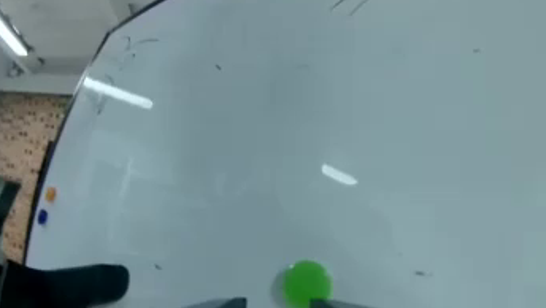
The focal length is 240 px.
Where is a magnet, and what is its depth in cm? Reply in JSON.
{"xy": [305, 283], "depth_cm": 14.5}
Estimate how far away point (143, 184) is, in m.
0.24
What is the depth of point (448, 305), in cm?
11.7
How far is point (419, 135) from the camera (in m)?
0.15
